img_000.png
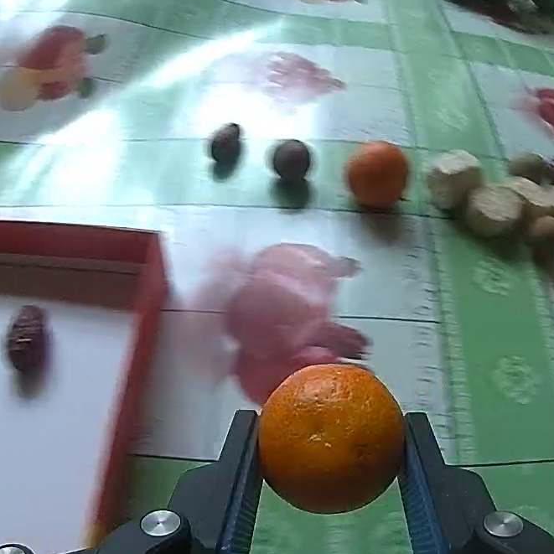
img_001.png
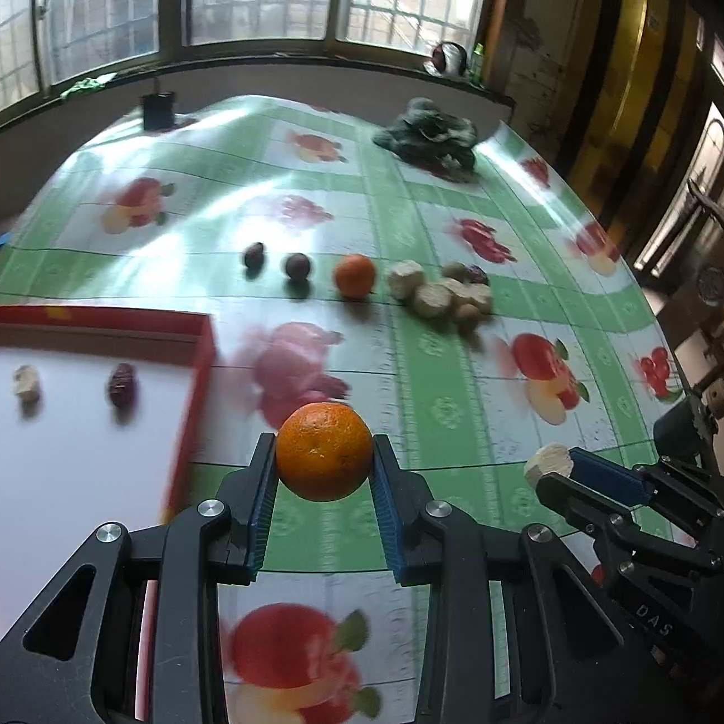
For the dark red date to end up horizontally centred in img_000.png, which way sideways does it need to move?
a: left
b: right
b
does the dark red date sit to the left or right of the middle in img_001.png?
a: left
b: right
a
